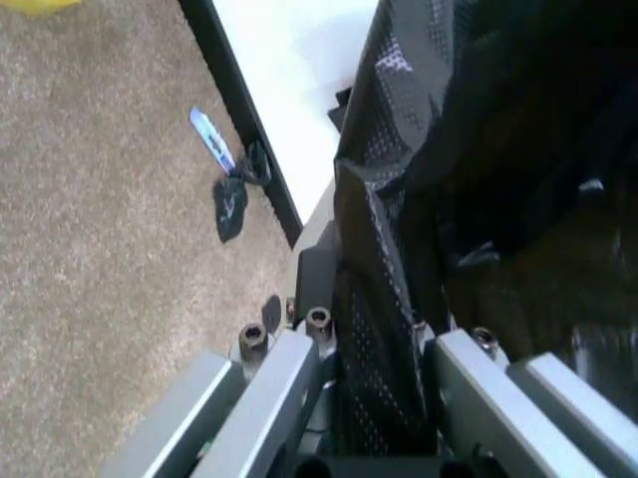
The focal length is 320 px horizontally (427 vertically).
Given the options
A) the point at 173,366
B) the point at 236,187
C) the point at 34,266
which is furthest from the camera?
the point at 236,187

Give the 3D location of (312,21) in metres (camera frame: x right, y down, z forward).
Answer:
(-0.003, -0.198, 0.381)

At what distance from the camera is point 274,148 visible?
0.54m

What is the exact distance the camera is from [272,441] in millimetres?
65

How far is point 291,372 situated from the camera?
0.07 meters

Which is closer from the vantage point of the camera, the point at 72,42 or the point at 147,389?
the point at 72,42

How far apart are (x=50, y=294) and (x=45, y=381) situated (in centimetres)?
6.8

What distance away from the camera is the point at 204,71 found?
0.47m

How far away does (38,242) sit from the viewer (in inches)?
12.46

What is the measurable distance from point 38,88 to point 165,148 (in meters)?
0.14

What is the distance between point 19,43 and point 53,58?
2.5 cm

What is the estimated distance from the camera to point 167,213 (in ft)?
1.45

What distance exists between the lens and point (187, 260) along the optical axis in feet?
1.56

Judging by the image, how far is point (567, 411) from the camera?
2.63 inches

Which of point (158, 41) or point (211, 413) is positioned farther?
point (158, 41)

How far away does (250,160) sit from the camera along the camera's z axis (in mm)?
553

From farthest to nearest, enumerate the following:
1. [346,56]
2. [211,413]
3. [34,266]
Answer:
[346,56] > [34,266] > [211,413]

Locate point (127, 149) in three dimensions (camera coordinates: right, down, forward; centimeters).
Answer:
(-22.6, -8.4, 38.6)

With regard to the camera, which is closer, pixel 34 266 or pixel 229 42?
pixel 34 266

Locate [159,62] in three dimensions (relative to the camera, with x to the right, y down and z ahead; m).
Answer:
(-0.200, -0.174, 0.411)

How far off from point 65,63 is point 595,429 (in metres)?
0.44

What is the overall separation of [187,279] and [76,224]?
0.525 feet

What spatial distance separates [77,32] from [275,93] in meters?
0.23
